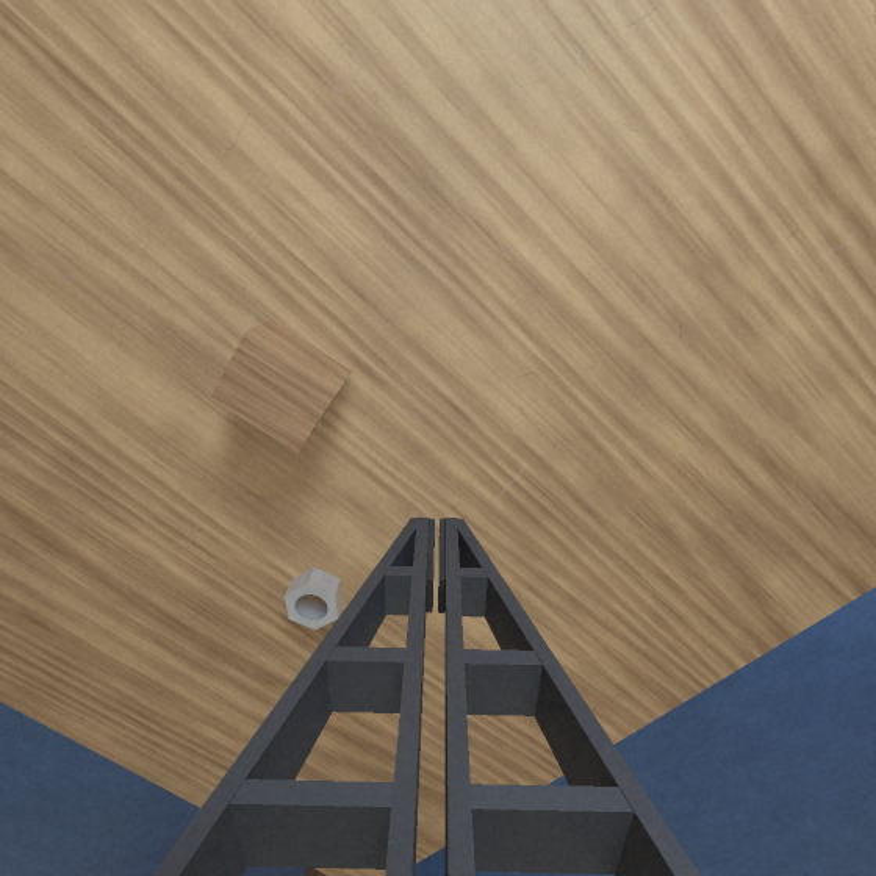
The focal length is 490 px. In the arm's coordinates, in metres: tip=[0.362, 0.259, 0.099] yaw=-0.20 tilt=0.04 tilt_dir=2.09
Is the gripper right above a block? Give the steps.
Block: pixel (280, 384)
Going straight down, the gripper lands at: (446, 384)
Gap right in the picture ≈ -0.063 m
Gap up in the picture ≈ 0.007 m
Picture right, in the arm's axes = (cos(yaw), sin(yaw)) = (cos(-0.20), sin(-0.20)) = (0.980, -0.199)
Picture up, in the arm's axes = (-sin(yaw), cos(yaw)) = (0.199, 0.980)
Move = gap right × picture right + gap up × picture up = -0.063 × (0.980, -0.199) + 0.007 × (0.199, 0.980) = (-0.060, 0.019) m
New position = tip + move = (0.362, 0.259) + (-0.060, 0.019) = (0.302, 0.278) m
Length of the move = √((-0.060)² + 0.019²) = 0.063 m
Lined up (within 0.02 m)? 0.063 ≥ 0.02, so no
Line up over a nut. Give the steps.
Nut: pixel (310, 607)
Going straight down, the gripper lands at: (446, 384)
Gap right in the picture ≈ -0.070 m
Gap up in the picture ≈ -0.123 m
Picture right, in the arm's axes = (cos(yaw), sin(yaw)) = (cos(-0.20), sin(-0.20)) = (0.980, -0.199)
Picture up, in the arm's axes = (-sin(yaw), cos(yaw)) = (0.199, 0.980)
Move = gap right × picture right + gap up × picture up = -0.070 × (0.980, -0.199) + (-0.123) × (0.199, 0.980) = (-0.093, -0.107) m
New position = tip + move = (0.362, 0.259) + (-0.093, -0.107) = (0.269, 0.152) m
Length of the move = √((-0.093)² + (-0.107)²) = 0.142 m
Lined up before moving (within 0.02 m)? 0.142 ≥ 0.02, so no
